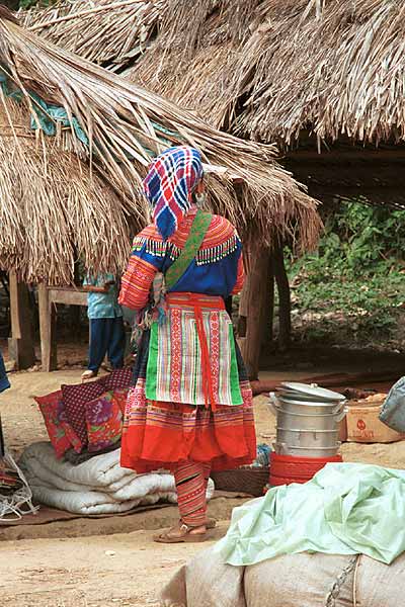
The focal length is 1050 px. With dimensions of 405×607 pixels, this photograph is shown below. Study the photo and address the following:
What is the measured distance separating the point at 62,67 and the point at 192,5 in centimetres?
351

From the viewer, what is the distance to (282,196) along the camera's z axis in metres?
5.83

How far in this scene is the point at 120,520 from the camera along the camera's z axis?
541 centimetres

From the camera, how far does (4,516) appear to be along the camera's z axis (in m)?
5.45

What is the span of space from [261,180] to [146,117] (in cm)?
74

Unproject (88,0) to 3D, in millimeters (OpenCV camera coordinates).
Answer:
(-1188, -3162, 10906)

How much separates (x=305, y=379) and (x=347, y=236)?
6.83m

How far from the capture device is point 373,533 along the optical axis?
326cm

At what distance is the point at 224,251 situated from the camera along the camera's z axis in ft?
15.6

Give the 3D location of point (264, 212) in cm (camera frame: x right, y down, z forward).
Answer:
(35, -51, 585)

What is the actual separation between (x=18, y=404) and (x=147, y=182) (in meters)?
4.84

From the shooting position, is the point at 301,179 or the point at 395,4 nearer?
the point at 395,4

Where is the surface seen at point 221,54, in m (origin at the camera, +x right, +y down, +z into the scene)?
(0.16, -2.10, 8.81)

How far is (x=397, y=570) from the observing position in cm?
317

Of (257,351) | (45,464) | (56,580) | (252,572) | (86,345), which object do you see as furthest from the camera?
(86,345)

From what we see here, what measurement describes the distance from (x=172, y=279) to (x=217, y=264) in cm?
22

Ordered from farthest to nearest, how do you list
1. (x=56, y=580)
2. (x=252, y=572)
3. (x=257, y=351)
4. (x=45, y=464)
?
1. (x=257, y=351)
2. (x=45, y=464)
3. (x=56, y=580)
4. (x=252, y=572)

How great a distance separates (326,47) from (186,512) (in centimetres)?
424

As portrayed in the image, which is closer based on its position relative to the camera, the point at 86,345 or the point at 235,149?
the point at 235,149

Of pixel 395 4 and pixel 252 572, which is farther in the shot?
pixel 395 4

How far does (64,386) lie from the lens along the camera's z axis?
5.86 m

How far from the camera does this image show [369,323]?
527 inches

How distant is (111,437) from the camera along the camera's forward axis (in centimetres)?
572
